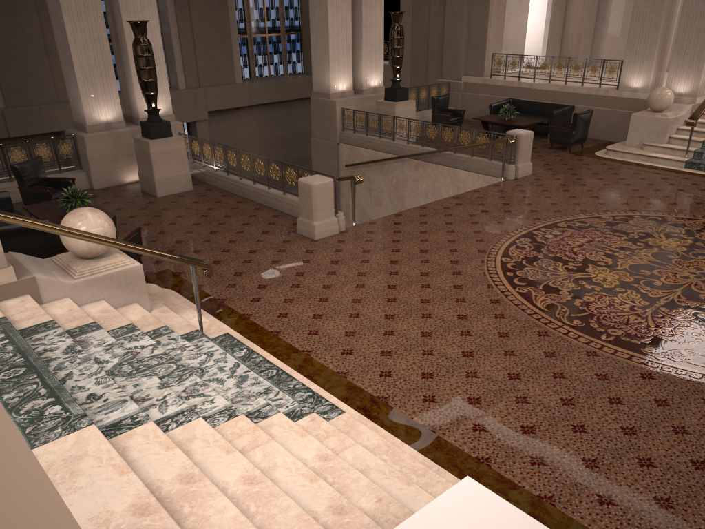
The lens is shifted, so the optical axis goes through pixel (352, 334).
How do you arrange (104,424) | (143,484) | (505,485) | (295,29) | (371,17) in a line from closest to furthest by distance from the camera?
(143,484), (104,424), (505,485), (371,17), (295,29)

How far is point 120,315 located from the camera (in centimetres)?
542

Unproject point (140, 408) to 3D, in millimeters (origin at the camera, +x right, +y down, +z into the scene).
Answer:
(-1313, 457, 3751)

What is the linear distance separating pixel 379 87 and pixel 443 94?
9.60 ft

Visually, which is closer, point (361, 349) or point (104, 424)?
point (104, 424)

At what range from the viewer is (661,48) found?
520 inches

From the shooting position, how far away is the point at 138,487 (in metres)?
2.93

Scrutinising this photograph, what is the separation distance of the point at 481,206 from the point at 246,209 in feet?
12.8

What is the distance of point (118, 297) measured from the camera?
19.1 feet

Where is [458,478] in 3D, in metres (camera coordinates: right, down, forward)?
(0.76, 1.03, 4.34)

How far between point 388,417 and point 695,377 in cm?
283

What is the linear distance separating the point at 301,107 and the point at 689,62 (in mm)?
13333

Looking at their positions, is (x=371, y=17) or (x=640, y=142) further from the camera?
(x=371, y=17)

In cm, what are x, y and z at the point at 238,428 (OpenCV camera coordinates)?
(-74, 61, 396)

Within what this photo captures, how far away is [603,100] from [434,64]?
219 inches

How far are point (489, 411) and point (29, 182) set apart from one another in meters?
8.52

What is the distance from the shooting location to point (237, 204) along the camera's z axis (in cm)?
1032

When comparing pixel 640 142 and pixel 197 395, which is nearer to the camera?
pixel 197 395

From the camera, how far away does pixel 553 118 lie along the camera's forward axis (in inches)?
564

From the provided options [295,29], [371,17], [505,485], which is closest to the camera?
[505,485]

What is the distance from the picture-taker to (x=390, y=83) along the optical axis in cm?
1950

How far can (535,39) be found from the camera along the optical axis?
63.0 feet

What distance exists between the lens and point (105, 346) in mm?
4681
